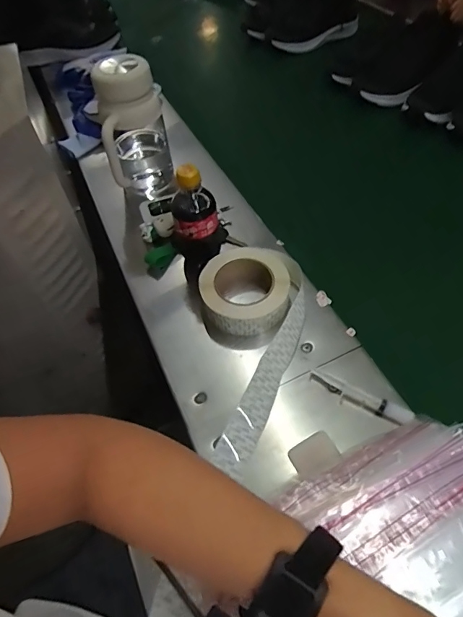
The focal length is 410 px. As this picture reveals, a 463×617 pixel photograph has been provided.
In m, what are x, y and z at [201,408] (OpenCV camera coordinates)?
(-0.035, 0.118, 0.490)

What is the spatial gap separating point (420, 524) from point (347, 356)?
0.202m

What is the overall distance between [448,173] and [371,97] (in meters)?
0.238

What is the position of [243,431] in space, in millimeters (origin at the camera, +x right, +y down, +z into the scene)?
(14, 136, 460)

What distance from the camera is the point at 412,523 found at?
1.176ft

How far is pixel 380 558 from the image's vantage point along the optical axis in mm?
347

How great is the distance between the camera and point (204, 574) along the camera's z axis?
0.293 metres

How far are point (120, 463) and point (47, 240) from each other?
0.500 m

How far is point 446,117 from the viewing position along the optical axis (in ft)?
2.573

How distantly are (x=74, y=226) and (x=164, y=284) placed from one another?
8.82 inches

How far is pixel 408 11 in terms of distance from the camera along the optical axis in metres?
1.270

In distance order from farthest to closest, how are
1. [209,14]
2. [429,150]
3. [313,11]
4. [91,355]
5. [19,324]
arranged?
[209,14], [313,11], [91,355], [429,150], [19,324]

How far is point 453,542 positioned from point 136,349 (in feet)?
2.447

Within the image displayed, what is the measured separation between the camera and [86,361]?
35.70 inches

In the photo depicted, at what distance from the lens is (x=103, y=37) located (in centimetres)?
100.2

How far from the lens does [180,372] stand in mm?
537

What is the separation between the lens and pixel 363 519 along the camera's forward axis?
1.196 ft

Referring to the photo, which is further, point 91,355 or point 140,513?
point 91,355

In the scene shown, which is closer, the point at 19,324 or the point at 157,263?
the point at 157,263

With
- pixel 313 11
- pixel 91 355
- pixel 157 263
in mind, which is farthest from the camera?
pixel 313 11

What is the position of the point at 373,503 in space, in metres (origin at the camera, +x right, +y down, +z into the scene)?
(0.126, 0.172, 0.370)

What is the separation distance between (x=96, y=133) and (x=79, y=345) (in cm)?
44.5

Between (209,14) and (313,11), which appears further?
(209,14)
